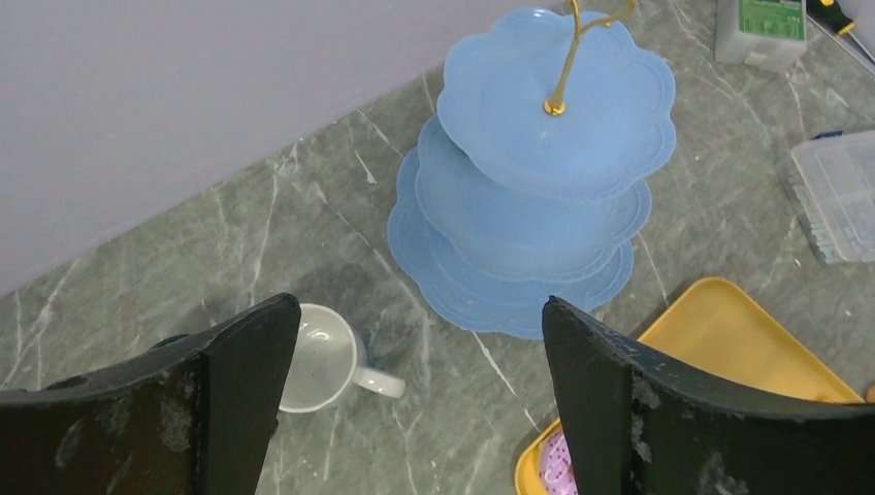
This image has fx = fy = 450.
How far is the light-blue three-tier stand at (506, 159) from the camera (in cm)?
37.9
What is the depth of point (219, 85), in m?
0.42
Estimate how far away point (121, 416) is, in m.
0.07
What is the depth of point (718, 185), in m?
0.51
